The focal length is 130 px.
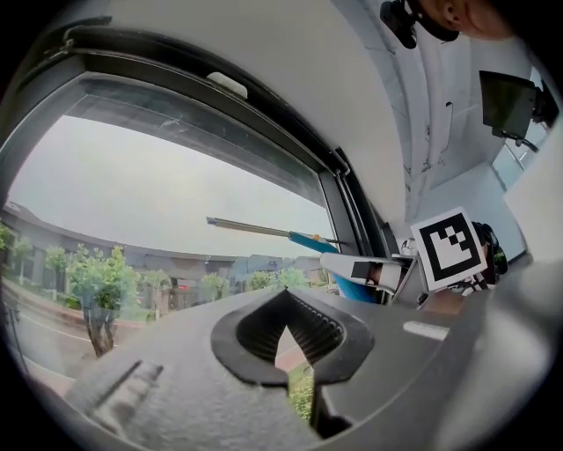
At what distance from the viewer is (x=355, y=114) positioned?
342mm

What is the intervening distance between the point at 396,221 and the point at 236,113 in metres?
2.256

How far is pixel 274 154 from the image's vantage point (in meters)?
0.344

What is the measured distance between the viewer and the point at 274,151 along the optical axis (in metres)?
0.346

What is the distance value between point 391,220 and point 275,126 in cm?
200.2

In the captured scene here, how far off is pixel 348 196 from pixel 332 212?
72mm

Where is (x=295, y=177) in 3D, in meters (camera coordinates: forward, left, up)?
(0.378, -0.035, 0.134)

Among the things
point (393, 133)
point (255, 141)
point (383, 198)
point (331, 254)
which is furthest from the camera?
point (383, 198)

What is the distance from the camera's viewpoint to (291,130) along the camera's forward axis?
259 mm

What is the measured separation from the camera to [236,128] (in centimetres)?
27.0

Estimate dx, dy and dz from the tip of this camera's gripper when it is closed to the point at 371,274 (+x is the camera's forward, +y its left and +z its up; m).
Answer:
(0.017, -0.090, -0.004)

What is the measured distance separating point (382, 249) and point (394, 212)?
4.524ft

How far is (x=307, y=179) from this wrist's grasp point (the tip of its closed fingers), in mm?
371

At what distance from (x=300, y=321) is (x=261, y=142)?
1.239 ft

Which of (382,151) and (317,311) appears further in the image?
(382,151)

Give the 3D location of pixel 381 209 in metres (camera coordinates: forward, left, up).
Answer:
(1.118, -0.954, 0.133)

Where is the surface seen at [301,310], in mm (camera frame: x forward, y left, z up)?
(82, -13, -61)

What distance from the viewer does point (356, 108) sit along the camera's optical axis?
32.5 centimetres

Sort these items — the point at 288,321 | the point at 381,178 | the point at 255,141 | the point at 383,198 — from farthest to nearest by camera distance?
the point at 383,198 → the point at 381,178 → the point at 255,141 → the point at 288,321

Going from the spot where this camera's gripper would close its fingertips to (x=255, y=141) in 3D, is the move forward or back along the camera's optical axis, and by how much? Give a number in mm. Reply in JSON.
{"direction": "forward", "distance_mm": 195}

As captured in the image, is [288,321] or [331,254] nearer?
[288,321]

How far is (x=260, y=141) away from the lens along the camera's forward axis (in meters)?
0.318

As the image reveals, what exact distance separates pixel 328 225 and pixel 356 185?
0.177 m

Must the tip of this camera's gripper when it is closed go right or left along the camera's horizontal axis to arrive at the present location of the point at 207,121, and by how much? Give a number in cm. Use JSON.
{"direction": "left", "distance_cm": 17.1}

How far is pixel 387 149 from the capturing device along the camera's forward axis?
478mm

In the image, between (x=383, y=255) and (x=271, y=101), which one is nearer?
(x=271, y=101)

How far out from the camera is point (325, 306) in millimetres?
72
